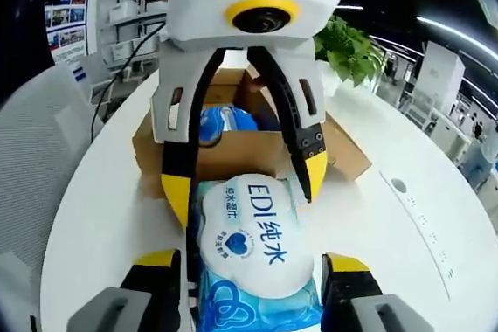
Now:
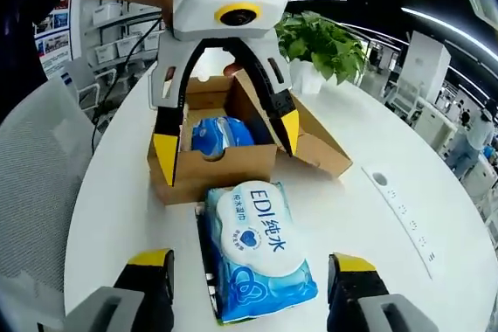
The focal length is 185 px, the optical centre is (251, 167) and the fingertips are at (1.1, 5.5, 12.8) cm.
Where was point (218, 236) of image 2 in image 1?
[199, 237]
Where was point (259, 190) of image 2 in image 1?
[260, 185]
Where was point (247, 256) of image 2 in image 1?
[233, 267]
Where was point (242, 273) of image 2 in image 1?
[223, 289]
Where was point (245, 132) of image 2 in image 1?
[251, 123]
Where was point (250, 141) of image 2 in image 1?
[254, 129]
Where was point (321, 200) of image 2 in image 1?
[334, 201]
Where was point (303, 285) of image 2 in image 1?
[306, 310]
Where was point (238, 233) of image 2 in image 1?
[225, 236]
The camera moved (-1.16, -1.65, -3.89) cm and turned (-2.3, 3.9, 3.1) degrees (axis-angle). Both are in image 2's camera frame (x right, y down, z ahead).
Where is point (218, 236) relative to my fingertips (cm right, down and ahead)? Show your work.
Match in image 1: (199, 237)
Lens distortion: small
With the camera's turn undone = (199, 237) rotated by (2.3, -3.9, -3.1) degrees = (190, 233)
Parallax in x = 190 - 218 = -28 px
Pixels from centre = 190 - 251 = -61 px
Depth = (focal length * move right - pixels from centre * move ahead) / parallax = (185 * (-1.16) - (-61) * (-3.89)) / (-28) = (-214.6 - 237.29) / (-28) = -451.89 / (-28) = 16.1 cm
Right of the camera ≈ -3.0 cm
Down from the camera ≈ 6.3 cm
From the fingertips = (right, down, depth) - fingertips = (-3.0, 6.3, 16.1) - (1.1, 5.5, 12.8) = (-4.1, 0.8, 3.3) cm
Would closing now pinch that exact spot? no
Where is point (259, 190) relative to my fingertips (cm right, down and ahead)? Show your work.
Match in image 1: (260, 185)
Lens distortion: small
With the camera's turn undone = (260, 185) rotated by (2.3, -3.9, -3.1) degrees = (248, 177)
Parallax in y = 177 - 190 = -13 px
Pixels from centre = 177 - 167 = 10 px
Depth = (focal length * move down - pixels from centre * move ahead) / parallax = (185 * (-1.65) - 10 * (-3.89)) / (-13) = (-305.25 - (-38.9)) / (-13) = -266.35 / (-13) = 20.5 cm
Right of the camera = (x - centre x) * depth / focal length = (259 - 251) * 20.5 / 185 = 0.9 cm
Down from the camera = (y - centre y) * depth / focal length = (190 - 167) * 20.5 / 185 = 2.5 cm
From the fingertips = (right, down, depth) - fingertips = (0.9, 2.5, 20.5) - (1.1, 5.5, 12.8) = (-0.2, -3.0, 7.7) cm
Would closing now pinch that exact spot? no
